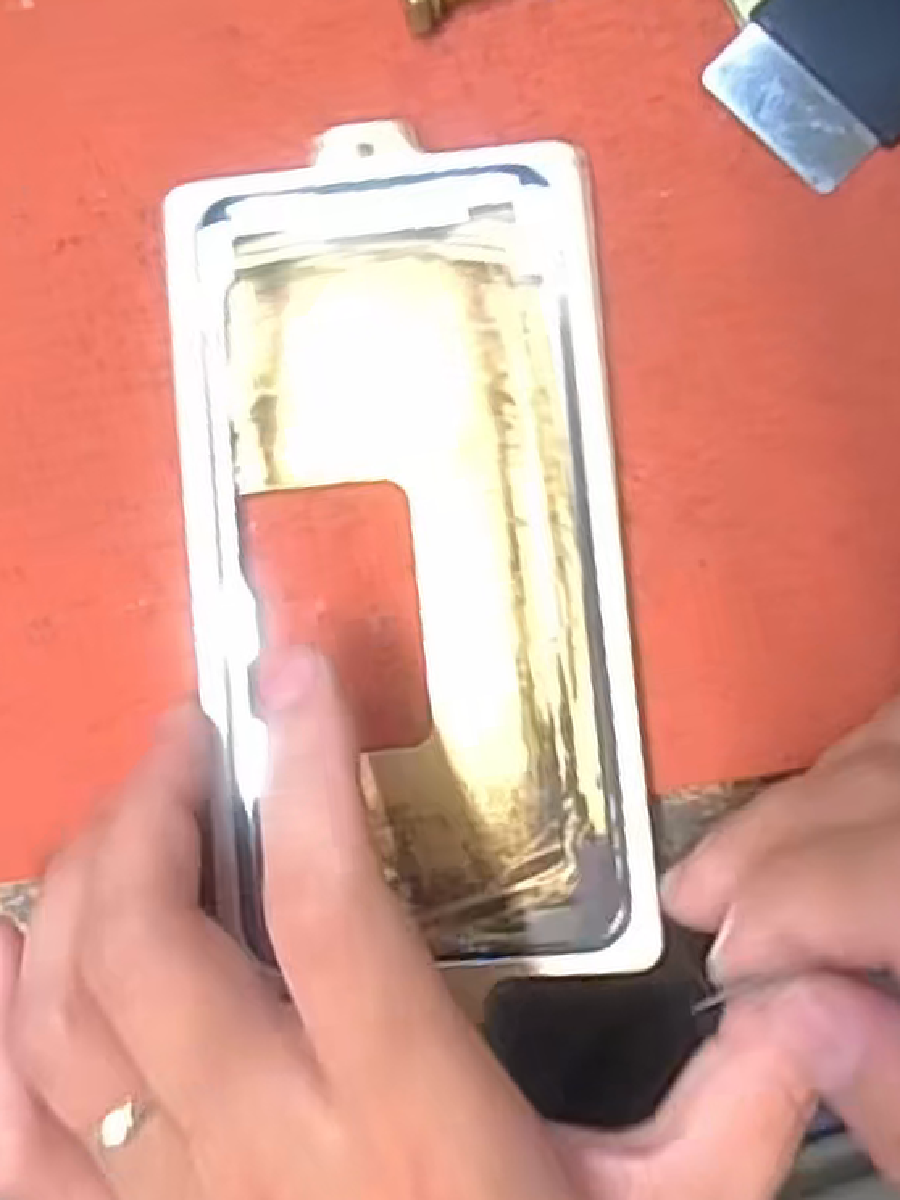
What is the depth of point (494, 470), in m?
0.23
